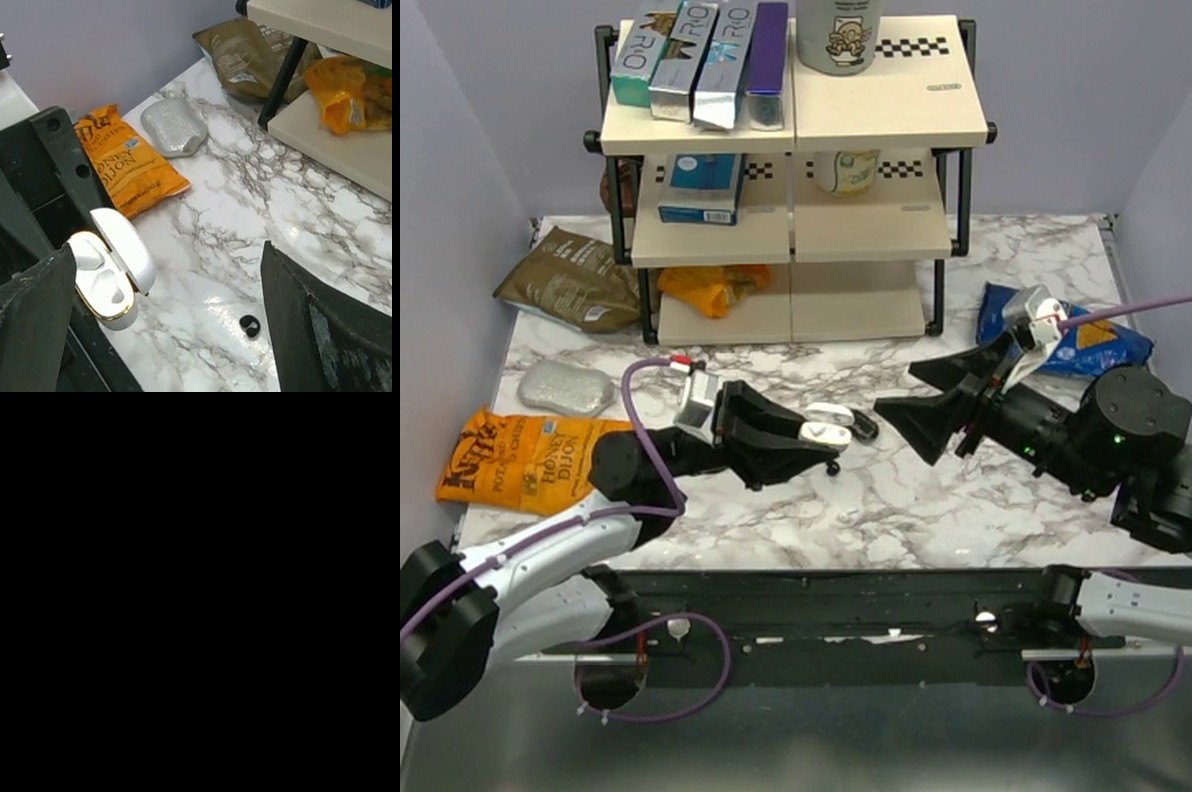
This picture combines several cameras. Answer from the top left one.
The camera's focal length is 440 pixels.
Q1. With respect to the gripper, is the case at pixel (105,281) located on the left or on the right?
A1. Left, as far as I can tell.

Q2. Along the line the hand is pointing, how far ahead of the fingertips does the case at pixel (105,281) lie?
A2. It's 3.0cm.

